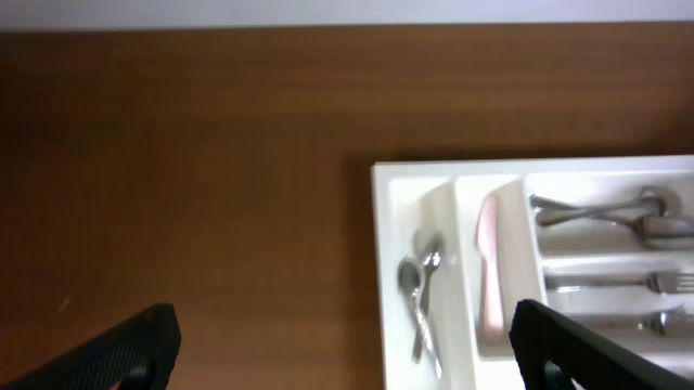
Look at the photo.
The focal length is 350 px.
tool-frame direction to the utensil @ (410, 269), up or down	down
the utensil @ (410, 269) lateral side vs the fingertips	right
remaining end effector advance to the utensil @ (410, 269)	0.276 metres
